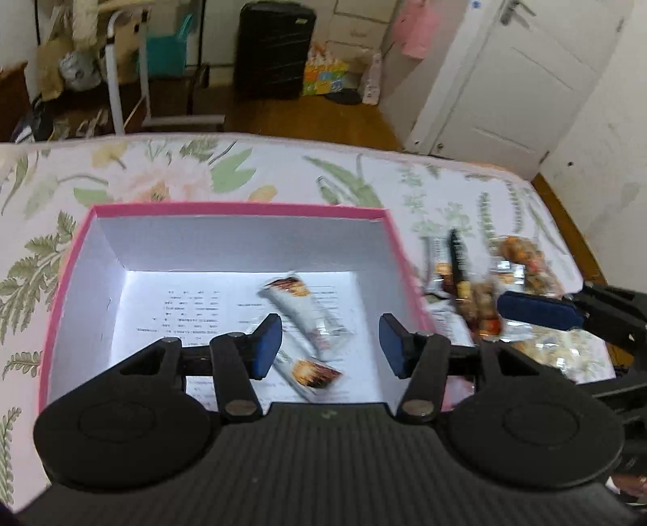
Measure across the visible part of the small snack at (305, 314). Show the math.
True size ≈ 9.4 cm
Endpoints: (273, 280), (338, 349)
Size in pixels = √((338 - 273)² + (349 - 280)²) = 95 px
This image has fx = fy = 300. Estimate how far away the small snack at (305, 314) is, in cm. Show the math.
Distance = focal length · true size / size in pixels = 300 · 9.4 / 95 = 29.7 cm
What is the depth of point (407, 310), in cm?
24.3
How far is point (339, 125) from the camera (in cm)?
142.9
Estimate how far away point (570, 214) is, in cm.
134.4
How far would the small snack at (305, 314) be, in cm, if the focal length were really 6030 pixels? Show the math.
Distance = focal length · true size / size in pixels = 6030 · 9.4 / 95 = 596.7 cm
